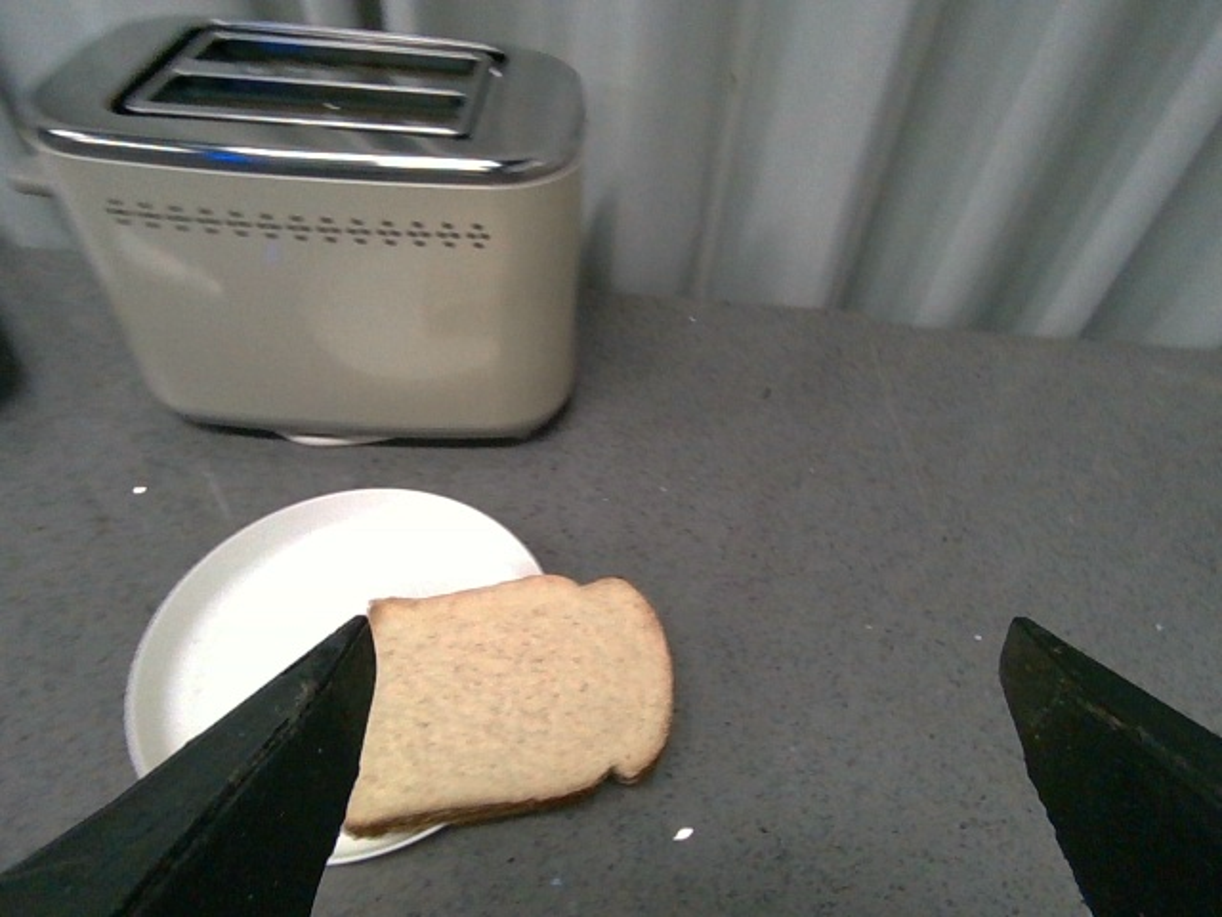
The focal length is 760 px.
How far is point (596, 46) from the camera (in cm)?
49.4
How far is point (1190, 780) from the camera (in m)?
0.070
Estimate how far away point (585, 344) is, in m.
0.542
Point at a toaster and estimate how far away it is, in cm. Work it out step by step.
Pixel: (325, 220)
Edges: (71, 224), (578, 241)
Span in pixels = sqrt((578 - 71)^2 + (241 - 224)^2) = 507 px
Physical span: about 23.9 cm
Distance = focal length * physical span / span in pixels = 760 * 23.9 / 507 = 35.8 cm
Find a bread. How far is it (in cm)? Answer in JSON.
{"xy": [524, 692], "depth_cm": 32.2}
